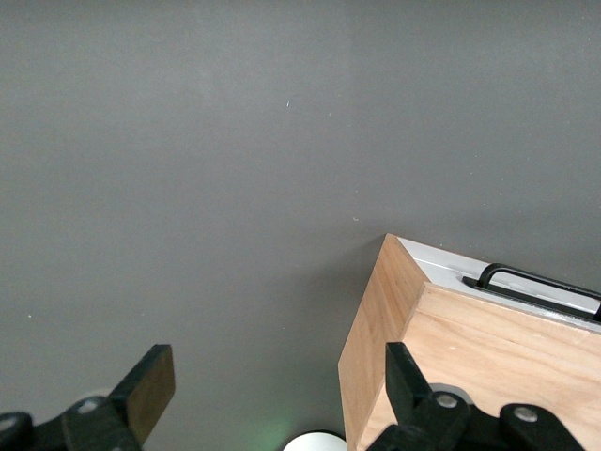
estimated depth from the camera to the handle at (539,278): 43 cm
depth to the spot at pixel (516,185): 56 cm
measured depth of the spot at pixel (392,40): 52 cm
